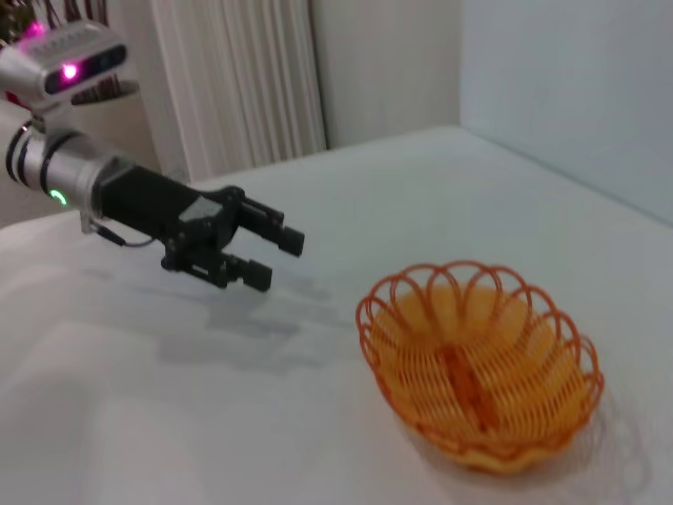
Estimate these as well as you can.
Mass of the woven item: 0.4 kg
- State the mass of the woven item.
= 0.4 kg
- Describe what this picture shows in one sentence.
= A robot arm with a black two-fingered gripper reaches over a white surface towards an orange woven basket with a looped rim.
- How far from pixel (x=461, y=469) is pixel (x=394, y=190)? (Unit: centimetres) Just the number.
= 38.8
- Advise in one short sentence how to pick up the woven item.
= Grip it gently by the rim and keep it level so that anything inside stays put.
- How far is the pale curtain near (x=237, y=74) from where the picture was taken? (Unit: centimetres) Just the number.
= 171.1
- How long would a straight line from pixel (x=219, y=121) to the pale curtain near (x=237, y=74) be? (Unit: centimetres) Just the number.
= 13.7
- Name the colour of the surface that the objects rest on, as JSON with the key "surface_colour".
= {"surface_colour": "white"}
- So how far away from us is pixel (x=399, y=479) in this picture? (Unit: centimetres) Just the number.
= 34.8
